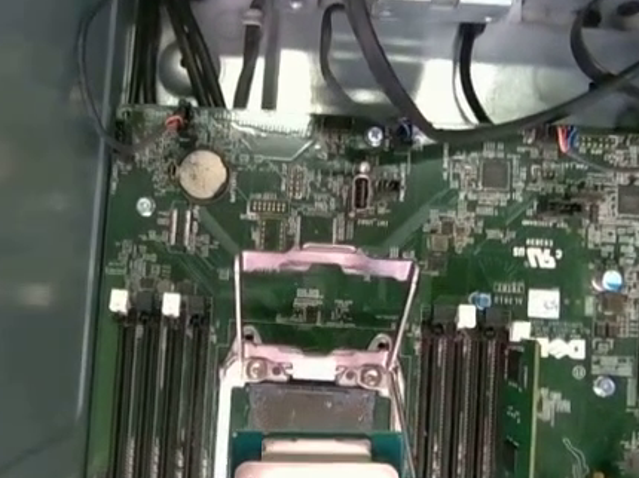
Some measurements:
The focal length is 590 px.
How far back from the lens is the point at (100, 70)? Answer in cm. 23.3 cm
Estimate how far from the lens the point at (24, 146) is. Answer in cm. 16.8 cm
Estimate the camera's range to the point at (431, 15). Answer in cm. 18.4 cm
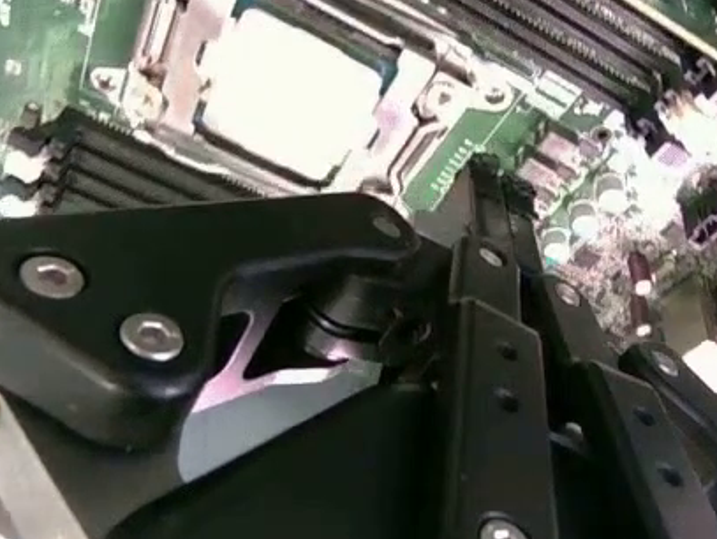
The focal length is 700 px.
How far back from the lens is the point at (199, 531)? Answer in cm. 6.1 cm
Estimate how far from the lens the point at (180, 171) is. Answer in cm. 22.2 cm
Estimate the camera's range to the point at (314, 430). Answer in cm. 7.6 cm
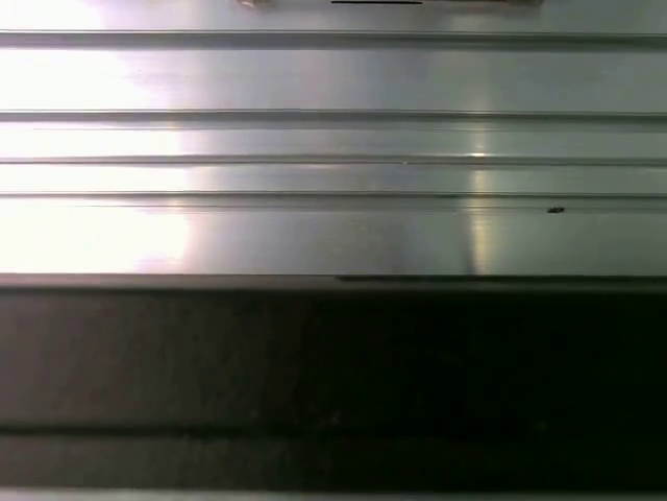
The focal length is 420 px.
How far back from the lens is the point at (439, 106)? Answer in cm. 20.0 cm
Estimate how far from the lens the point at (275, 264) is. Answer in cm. 20.8 cm
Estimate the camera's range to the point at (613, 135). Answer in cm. 20.2 cm
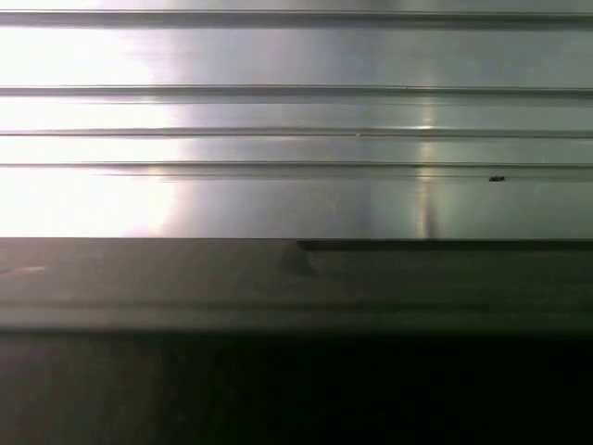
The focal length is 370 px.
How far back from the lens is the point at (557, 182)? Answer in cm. 20.3 cm
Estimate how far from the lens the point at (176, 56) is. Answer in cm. 19.0 cm
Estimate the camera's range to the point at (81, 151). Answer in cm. 19.4 cm
